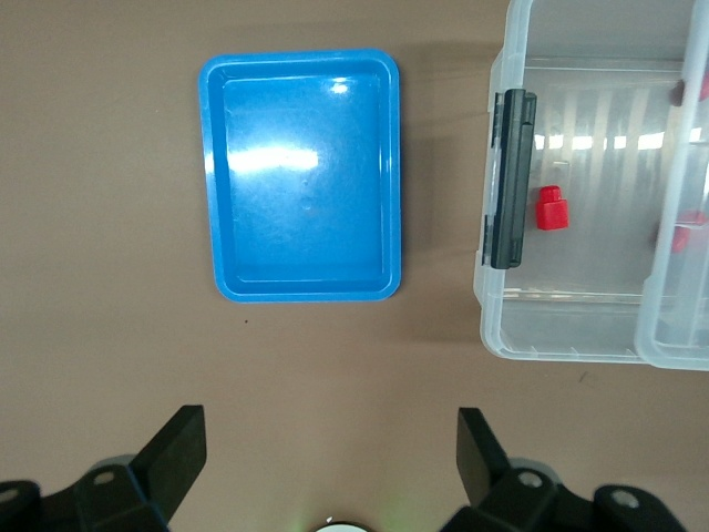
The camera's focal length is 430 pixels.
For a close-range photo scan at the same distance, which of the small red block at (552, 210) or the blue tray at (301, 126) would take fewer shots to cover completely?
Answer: the small red block
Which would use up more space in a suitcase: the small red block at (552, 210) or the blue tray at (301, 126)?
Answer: the blue tray
